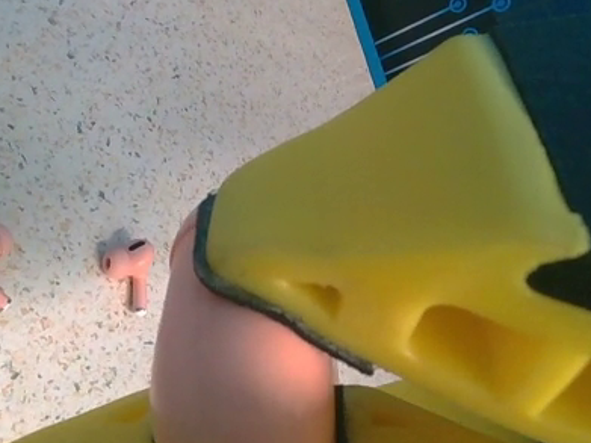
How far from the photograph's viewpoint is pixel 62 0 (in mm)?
268

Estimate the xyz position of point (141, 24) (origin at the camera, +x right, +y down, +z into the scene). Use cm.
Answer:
(-8.4, -10.8, 31.4)

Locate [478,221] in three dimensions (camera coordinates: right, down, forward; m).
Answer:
(0.014, 0.000, 0.047)

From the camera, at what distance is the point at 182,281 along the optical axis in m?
0.069

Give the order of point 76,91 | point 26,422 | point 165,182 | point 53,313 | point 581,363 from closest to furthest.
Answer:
point 581,363, point 26,422, point 53,313, point 76,91, point 165,182

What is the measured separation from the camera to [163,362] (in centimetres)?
6.5

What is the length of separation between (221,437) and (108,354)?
0.621ft

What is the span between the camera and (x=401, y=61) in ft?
2.142

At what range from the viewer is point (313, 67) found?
488 mm

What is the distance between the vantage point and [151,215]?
0.279 m

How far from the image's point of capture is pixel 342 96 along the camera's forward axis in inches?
20.49

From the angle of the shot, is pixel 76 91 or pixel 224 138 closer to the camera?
pixel 76 91

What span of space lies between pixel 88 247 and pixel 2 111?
65 millimetres

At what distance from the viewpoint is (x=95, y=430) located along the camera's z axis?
0.073 m

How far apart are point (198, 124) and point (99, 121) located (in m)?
0.074

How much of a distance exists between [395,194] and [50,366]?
195 millimetres

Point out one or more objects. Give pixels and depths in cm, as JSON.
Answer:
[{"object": "pink case", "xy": [242, 402], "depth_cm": 6.2}]

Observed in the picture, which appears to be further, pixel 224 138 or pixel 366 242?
pixel 224 138
